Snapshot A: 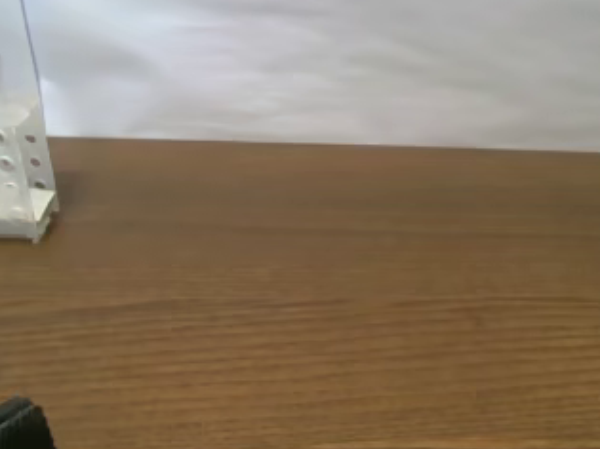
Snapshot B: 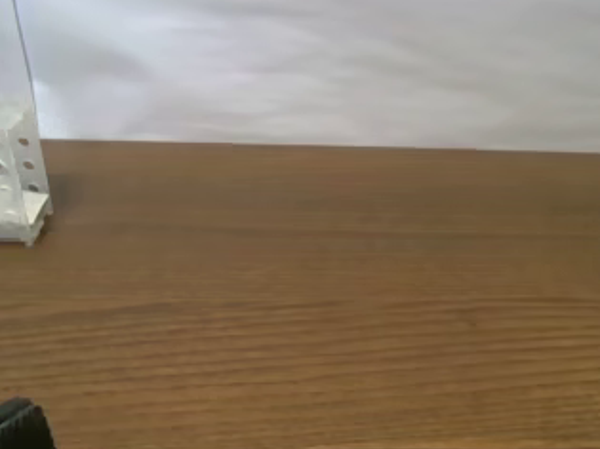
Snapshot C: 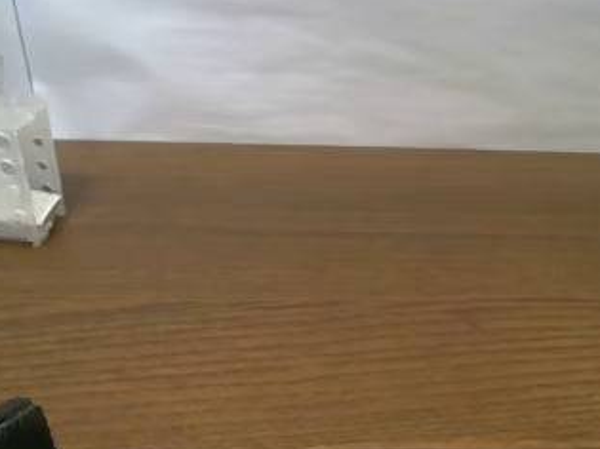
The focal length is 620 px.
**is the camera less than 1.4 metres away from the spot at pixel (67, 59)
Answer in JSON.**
{"estimate": true}

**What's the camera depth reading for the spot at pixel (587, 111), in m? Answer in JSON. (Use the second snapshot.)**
{"estimate_m": 0.625}

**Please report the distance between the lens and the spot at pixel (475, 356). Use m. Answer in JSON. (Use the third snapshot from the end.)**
{"estimate_m": 0.365}

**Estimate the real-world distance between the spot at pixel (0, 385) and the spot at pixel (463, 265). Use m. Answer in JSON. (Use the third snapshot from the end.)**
{"estimate_m": 0.305}

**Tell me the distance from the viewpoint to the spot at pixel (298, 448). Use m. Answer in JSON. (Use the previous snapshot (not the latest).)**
{"estimate_m": 0.306}

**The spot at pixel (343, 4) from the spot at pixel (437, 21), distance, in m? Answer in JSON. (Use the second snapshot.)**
{"estimate_m": 0.088}

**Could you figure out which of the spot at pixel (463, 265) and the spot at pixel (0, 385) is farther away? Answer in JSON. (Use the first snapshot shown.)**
{"estimate": "spot at pixel (463, 265)"}

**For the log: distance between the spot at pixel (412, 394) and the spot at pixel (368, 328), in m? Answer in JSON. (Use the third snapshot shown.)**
{"estimate_m": 0.060}

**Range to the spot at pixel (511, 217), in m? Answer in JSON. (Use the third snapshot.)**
{"estimate_m": 0.518}

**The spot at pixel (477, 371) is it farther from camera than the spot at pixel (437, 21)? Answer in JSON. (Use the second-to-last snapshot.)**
{"estimate": false}

